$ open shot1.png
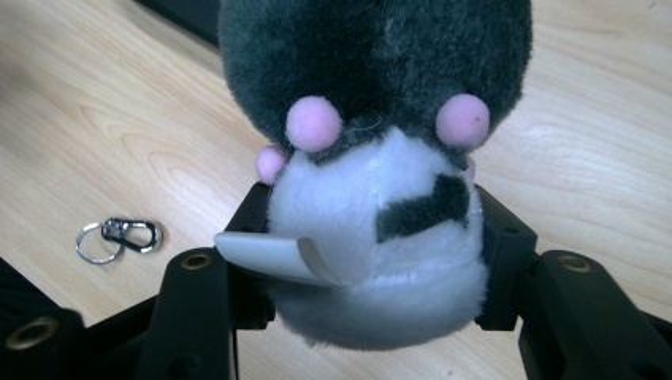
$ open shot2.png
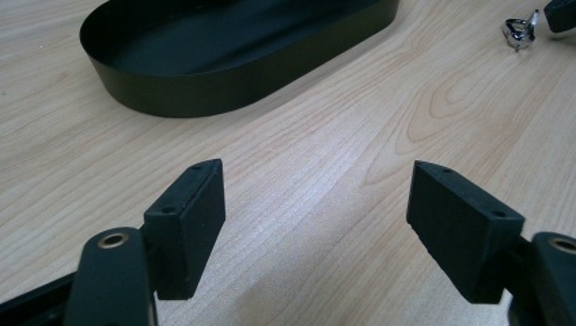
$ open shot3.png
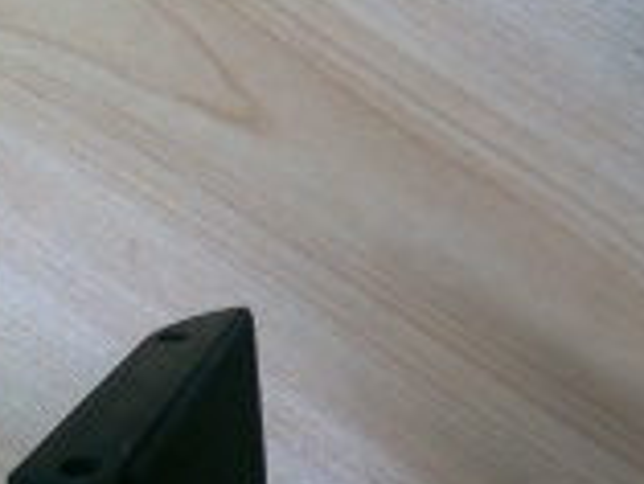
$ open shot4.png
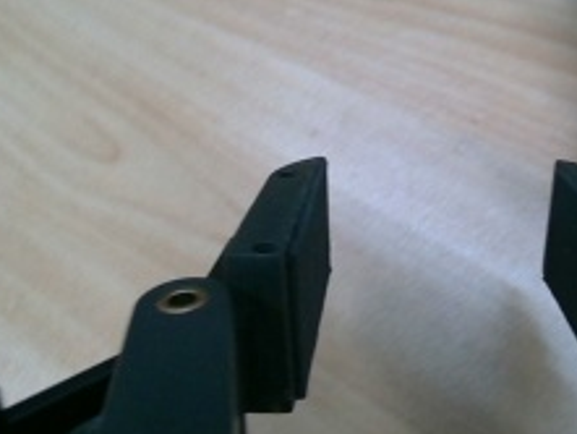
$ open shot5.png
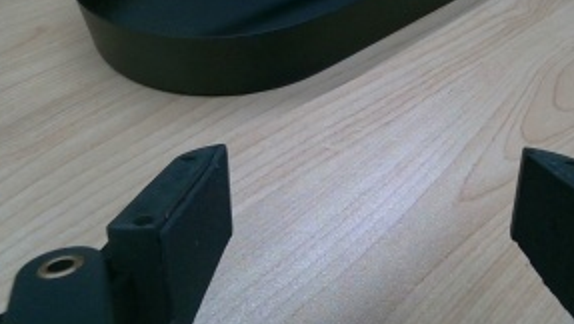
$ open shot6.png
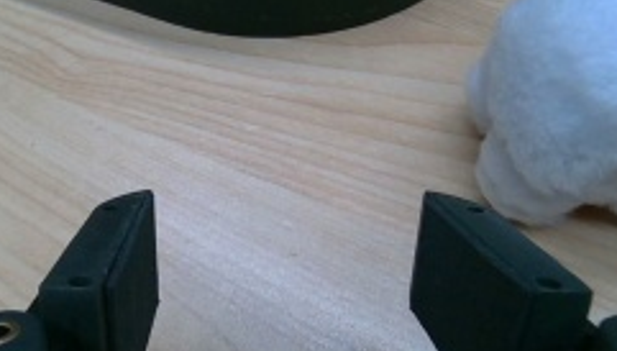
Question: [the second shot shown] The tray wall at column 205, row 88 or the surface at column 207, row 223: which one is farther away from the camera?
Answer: tray wall at column 205, row 88

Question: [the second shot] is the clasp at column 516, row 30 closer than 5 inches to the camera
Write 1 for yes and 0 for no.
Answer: 0

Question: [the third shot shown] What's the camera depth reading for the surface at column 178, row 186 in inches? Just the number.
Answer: 5.9

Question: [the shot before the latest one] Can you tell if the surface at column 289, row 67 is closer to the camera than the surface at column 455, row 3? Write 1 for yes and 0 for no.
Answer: 1

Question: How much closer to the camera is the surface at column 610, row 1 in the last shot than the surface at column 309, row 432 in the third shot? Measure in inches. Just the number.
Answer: 0.9

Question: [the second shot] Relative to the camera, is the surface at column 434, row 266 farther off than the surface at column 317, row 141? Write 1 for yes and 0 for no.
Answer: 0

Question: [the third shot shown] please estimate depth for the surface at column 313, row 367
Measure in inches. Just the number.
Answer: 5.7

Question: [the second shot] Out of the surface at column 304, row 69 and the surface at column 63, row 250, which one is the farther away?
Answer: surface at column 304, row 69

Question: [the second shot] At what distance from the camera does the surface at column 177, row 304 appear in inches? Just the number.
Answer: 4.6

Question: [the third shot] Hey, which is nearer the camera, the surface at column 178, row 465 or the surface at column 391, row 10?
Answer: surface at column 178, row 465

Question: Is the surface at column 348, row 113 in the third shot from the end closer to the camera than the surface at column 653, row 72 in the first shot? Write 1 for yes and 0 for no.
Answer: 1

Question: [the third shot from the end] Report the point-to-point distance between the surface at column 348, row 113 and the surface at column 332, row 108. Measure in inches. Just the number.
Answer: 0.2

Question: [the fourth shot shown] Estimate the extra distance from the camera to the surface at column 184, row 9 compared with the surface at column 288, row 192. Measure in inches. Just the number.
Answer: 3.3

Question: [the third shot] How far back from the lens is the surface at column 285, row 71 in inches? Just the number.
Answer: 5.8

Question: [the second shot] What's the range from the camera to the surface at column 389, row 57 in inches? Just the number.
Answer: 9.3

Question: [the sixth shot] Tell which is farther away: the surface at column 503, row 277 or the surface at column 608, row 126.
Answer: surface at column 608, row 126

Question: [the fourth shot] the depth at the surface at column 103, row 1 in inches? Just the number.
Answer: 7.1

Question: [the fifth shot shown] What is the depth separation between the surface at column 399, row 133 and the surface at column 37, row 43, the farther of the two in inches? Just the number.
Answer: 2.2

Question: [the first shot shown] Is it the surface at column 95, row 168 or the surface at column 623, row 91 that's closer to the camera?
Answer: surface at column 623, row 91

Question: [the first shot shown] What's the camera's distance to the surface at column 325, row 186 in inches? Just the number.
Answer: 2.5

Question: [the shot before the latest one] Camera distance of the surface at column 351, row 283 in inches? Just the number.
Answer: 5.5

